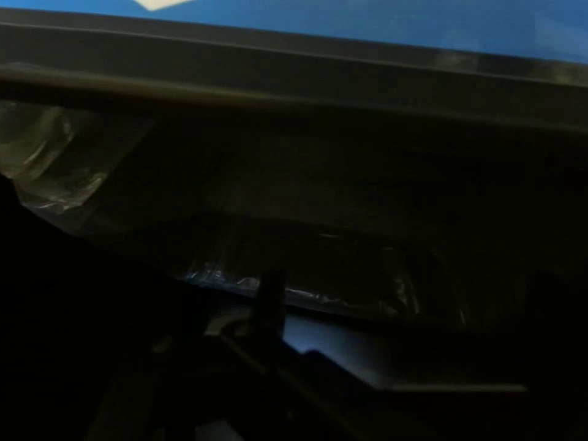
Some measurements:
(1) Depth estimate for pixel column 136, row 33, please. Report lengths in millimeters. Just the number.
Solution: 146
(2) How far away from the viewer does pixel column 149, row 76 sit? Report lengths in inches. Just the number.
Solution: 5.5
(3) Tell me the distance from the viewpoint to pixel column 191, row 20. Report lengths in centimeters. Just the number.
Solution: 14.4
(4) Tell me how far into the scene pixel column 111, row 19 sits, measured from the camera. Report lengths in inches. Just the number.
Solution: 5.9
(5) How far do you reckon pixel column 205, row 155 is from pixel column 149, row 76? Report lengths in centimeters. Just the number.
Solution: 34.0
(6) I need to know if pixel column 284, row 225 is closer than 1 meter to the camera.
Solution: yes
